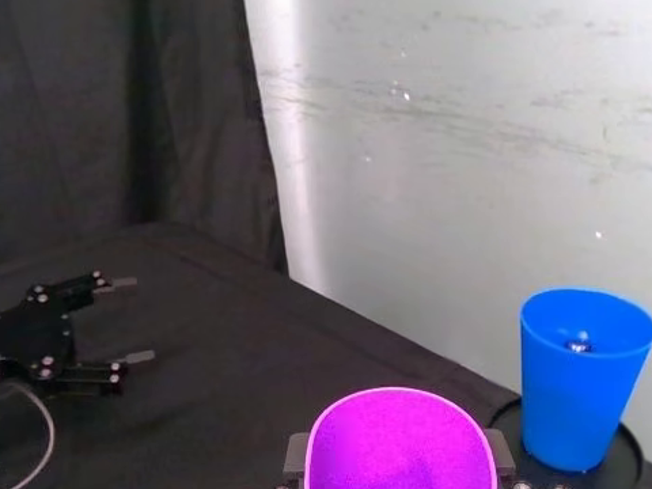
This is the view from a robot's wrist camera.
The 3D distance between the purple cup near (401, 467) and the blue cup near (584, 338) comes to 167 mm.
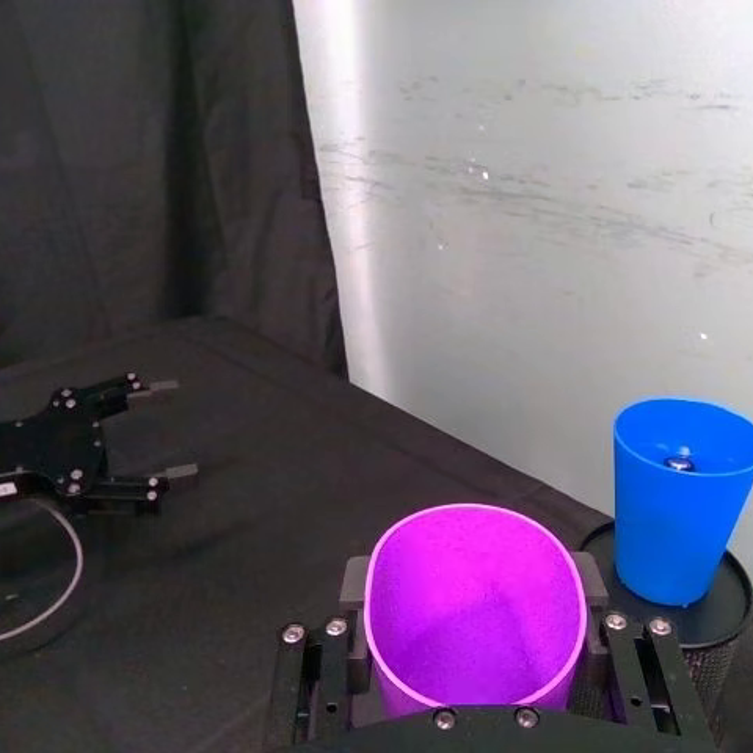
The 3D distance between the purple cup near (476, 600) and the blue cup near (687, 455) comes to 172 mm.
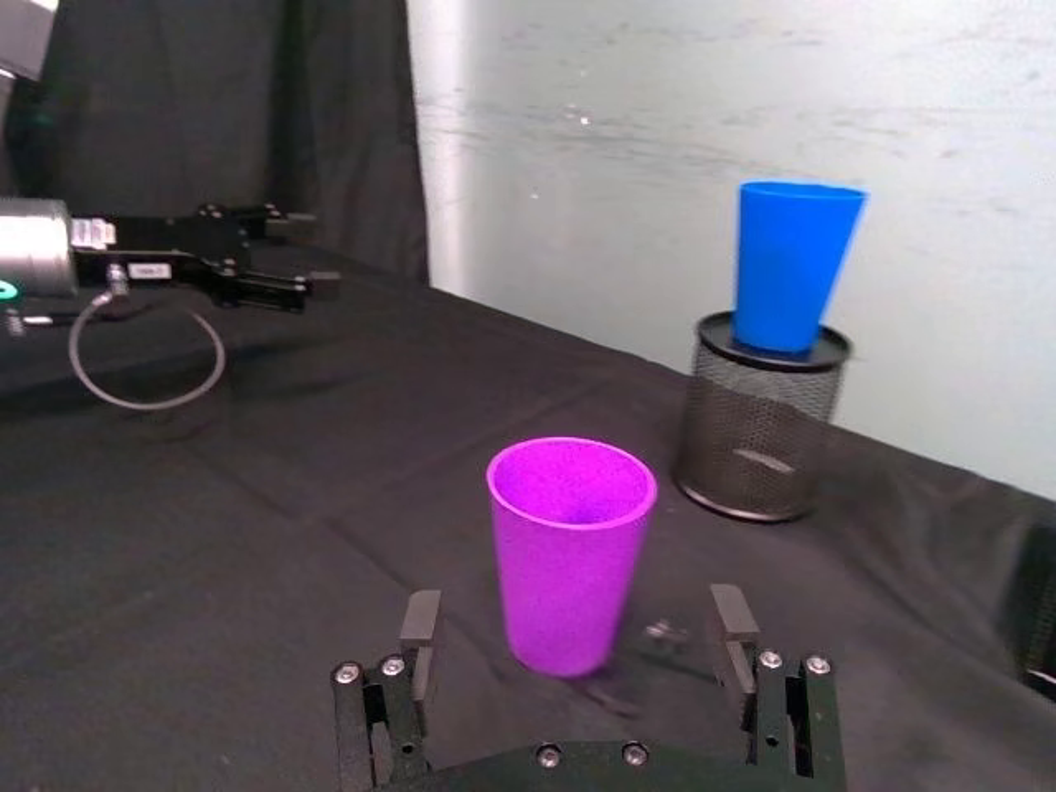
The 3D distance between the purple cup near (573, 499) and the blue cup near (797, 226) comes to 172 mm.
